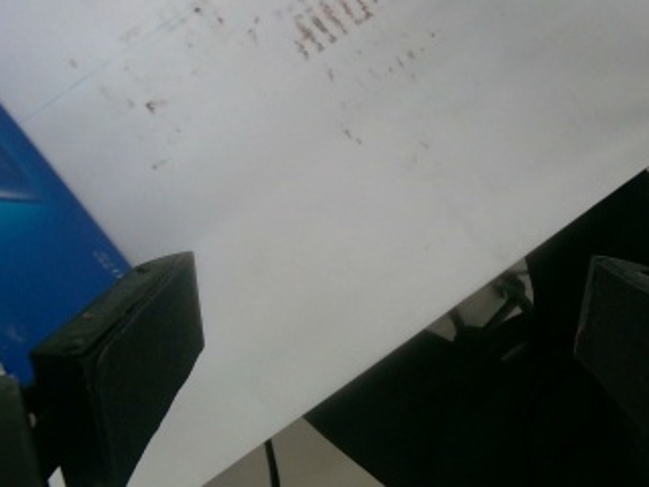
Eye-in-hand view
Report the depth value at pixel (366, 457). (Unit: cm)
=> around 48 cm
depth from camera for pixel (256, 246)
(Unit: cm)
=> around 34 cm
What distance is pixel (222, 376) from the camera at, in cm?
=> around 35 cm
